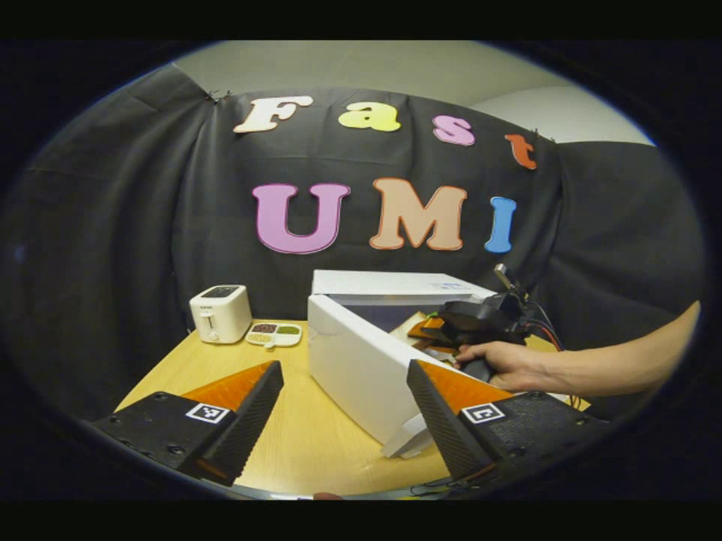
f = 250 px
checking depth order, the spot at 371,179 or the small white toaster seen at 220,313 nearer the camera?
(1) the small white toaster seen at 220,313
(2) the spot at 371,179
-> (1)
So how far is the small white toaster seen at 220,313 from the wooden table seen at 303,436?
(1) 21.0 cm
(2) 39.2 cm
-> (2)
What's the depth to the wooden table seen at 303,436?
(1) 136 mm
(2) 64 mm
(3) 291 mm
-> (3)
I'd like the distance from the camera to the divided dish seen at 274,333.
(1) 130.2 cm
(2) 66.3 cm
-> (2)
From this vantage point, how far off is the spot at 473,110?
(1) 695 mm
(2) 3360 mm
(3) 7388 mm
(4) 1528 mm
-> (1)
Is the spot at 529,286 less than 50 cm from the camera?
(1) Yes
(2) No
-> (2)
